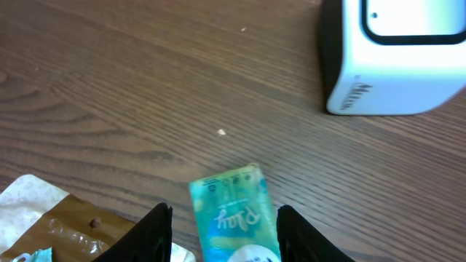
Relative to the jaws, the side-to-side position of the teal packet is 0.2 centimeters right.
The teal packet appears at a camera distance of 15.1 centimeters.
